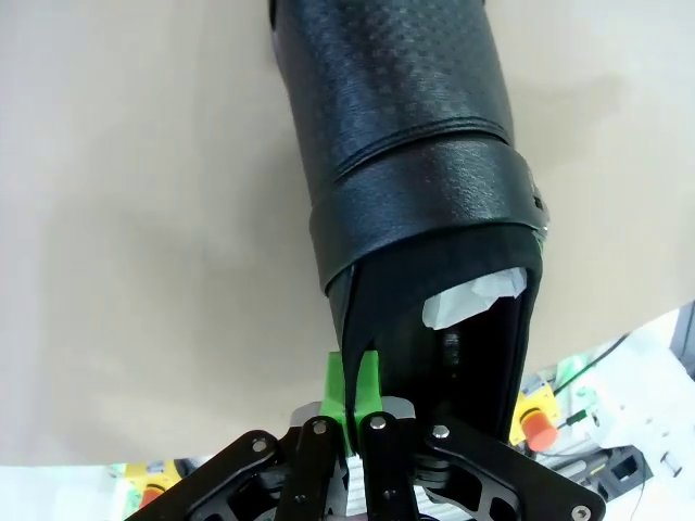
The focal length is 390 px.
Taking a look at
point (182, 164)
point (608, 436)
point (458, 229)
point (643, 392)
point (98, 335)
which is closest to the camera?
point (458, 229)

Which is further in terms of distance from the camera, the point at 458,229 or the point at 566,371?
the point at 566,371

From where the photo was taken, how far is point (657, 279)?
255 mm

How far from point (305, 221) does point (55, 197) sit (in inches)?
5.67

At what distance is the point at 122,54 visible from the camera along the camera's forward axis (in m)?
0.148

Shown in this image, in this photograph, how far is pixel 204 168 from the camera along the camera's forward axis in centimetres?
18.1

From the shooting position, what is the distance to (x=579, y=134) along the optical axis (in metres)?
0.193

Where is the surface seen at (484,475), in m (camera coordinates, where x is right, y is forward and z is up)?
(0.032, 0.081, -0.050)

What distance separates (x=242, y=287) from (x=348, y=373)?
119mm

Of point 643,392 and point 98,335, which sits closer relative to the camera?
point 98,335

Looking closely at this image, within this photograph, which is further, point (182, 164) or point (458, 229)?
point (182, 164)

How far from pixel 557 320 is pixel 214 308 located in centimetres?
23.2

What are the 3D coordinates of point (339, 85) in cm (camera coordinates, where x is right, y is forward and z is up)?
(-0.3, 10.6, 5.3)

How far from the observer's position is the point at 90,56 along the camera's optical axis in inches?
5.69

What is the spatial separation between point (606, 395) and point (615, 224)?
12.30 inches

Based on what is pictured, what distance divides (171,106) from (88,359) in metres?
0.179

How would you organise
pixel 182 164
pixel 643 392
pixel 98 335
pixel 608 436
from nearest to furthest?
pixel 182 164, pixel 98 335, pixel 643 392, pixel 608 436

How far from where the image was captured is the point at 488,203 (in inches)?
3.67

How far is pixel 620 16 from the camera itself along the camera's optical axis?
0.159m

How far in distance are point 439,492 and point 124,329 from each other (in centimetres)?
20.6

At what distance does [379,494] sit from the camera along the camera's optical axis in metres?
0.075

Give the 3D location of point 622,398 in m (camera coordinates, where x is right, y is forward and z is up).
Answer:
(0.344, 0.390, -0.165)

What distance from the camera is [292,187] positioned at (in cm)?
19.1
